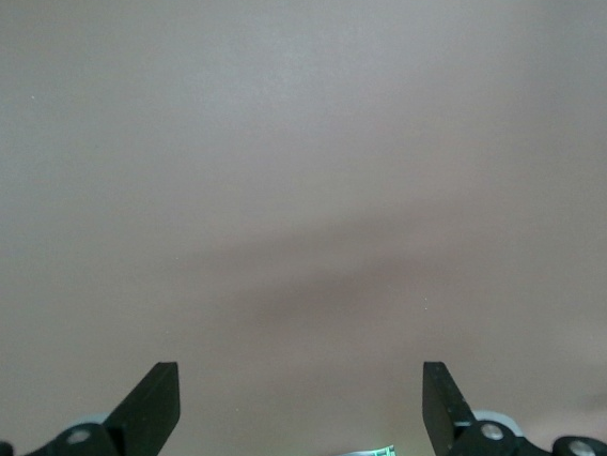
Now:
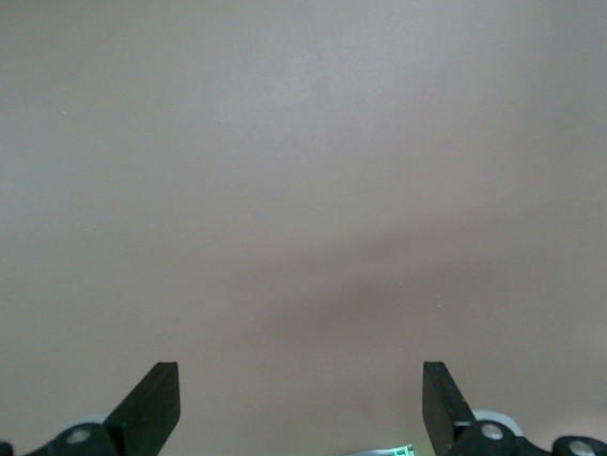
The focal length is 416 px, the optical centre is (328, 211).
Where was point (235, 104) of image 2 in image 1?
[224, 97]
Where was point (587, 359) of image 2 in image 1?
[565, 359]
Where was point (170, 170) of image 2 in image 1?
[153, 164]
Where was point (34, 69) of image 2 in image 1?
[1, 48]
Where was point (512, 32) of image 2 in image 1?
[508, 36]
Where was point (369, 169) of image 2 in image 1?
[361, 169]
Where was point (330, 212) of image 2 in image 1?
[320, 212]
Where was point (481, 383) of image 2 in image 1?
[464, 384]
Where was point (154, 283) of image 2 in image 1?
[132, 282]
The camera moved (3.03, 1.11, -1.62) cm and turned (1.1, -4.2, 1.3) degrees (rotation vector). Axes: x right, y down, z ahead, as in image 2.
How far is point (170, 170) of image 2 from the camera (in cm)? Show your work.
Match in image 1: (153, 164)
Lens distortion: small
Without the rotation = (153, 164) rotated by (-1.1, 4.2, -1.3) degrees = (187, 177)
Shift in x = 187 - 170 = 17 px
Pixels from centre = 187 - 328 = -141 px
Depth = (focal length * move right - pixels from centre * move ahead) / shift = (416 * 3.03 - (-141) * (-1.62)) / 17 = (1260.48 - 228.42) / 17 = 1032.06 / 17 = 60.7 cm
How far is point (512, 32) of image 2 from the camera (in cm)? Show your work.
Match in image 1: (508, 36)
Lens distortion: small
Without the rotation = (508, 36) rotated by (-1.1, 4.2, -1.3) degrees = (540, 35)
Shift in x = 540 - 512 = 28 px
Pixels from centre = 540 - 328 = 212 px
Depth = (focal length * move right - pixels from centre * move ahead) / shift = (416 * 3.03 - 212 * (-1.62)) / 28 = (1260.48 - (-343.44)) / 28 = 1603.92 / 28 = 57.3 cm
